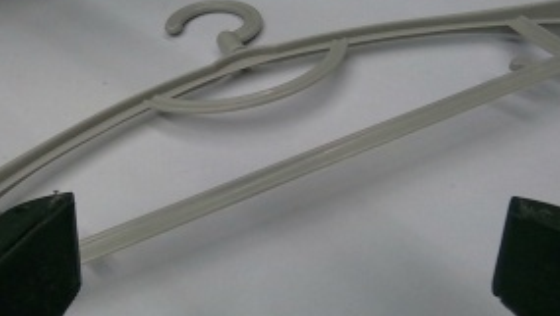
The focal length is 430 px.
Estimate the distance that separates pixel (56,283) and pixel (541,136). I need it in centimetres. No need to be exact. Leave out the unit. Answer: 23
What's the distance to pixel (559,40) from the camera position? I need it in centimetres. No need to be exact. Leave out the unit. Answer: 26
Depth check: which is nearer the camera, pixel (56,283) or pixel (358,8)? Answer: pixel (56,283)
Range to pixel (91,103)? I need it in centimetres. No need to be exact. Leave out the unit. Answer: 24
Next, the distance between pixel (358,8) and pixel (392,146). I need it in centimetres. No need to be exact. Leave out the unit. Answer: 13
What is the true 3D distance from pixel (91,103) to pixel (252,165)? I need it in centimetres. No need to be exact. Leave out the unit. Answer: 11
